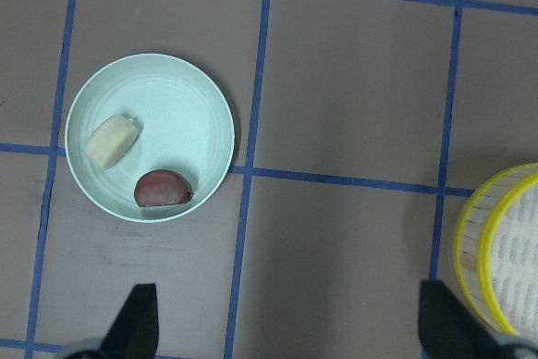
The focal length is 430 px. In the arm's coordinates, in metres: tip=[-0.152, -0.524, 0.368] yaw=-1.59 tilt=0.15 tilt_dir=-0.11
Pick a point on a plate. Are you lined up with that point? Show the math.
Plate: at (167, 92)
Where the gripper would land: (258, 198)
Offset right in the picture ≈ -0.112 m
Offset up in the picture ≈ 0.134 m
Picture right, in the arm's axes = (cos(yaw), sin(yaw)) = (cos(-1.59), sin(-1.59)) = (-0.019, -1.000)
Picture up, in the arm's axes = (-sin(yaw), cos(yaw)) = (1.000, -0.019)
Move = offset right · picture right + offset up · picture up = -0.112 · (-0.019, -1.000) + 0.134 · (1.000, -0.019) = (0.136, 0.109) m
Goal = tip + move = (-0.152, -0.524) + (0.136, 0.109) = (-0.016, -0.415) m
Distance to move = √(0.136² + 0.109²) = 0.174 m
Lined up (within 0.02 m)? 0.174 ≥ 0.02, so no
